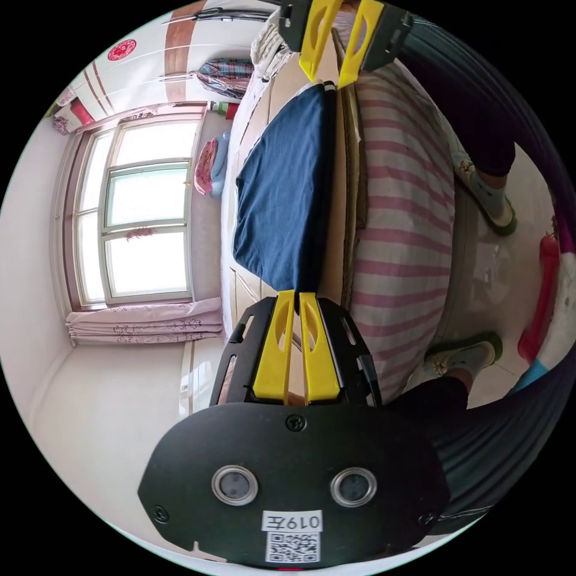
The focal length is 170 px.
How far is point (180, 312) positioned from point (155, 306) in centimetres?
49.7

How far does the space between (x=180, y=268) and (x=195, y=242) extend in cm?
62.0

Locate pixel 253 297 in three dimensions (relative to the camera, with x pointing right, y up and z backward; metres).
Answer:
(-0.150, -0.022, -0.678)

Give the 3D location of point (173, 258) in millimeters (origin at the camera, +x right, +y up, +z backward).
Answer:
(-2224, 636, -2712)

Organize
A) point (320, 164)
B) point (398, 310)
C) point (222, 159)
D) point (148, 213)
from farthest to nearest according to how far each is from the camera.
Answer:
point (148, 213) > point (222, 159) > point (398, 310) > point (320, 164)

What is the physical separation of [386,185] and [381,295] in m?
0.17

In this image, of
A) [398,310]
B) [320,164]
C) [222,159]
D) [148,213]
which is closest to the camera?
[320,164]

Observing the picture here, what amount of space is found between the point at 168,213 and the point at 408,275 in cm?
366.0

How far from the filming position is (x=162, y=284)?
8.970 ft

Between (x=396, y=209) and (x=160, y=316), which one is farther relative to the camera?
(x=160, y=316)

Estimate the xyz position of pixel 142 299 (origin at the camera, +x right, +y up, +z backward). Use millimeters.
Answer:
(-2890, -141, -2537)

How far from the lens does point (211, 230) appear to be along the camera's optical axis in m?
2.68

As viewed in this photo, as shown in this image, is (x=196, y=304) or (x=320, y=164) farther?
(x=196, y=304)

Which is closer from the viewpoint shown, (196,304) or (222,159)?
(222,159)

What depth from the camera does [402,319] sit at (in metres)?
0.26

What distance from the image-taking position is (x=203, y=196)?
2.44m

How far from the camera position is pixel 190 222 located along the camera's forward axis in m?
2.49

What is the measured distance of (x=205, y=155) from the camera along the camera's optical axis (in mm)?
1796

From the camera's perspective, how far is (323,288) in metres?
0.25

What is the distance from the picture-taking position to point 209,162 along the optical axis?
1.82m

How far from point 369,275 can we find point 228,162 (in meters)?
2.27

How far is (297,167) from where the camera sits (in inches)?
9.54

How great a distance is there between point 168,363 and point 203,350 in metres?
0.67
